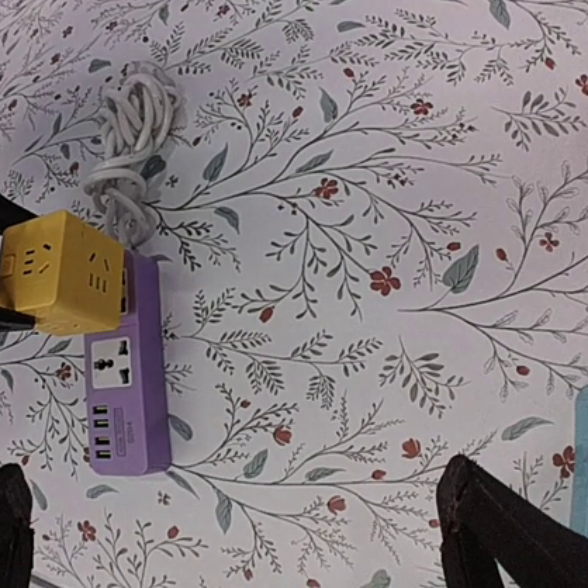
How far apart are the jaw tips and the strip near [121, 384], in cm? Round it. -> ~23 cm
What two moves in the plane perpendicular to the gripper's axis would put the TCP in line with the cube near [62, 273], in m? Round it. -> Left by 0.09 m, down by 0.03 m
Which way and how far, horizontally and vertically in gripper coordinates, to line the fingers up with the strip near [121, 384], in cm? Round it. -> Left by 7 cm, down by 13 cm
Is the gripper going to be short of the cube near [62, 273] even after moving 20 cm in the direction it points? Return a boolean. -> False
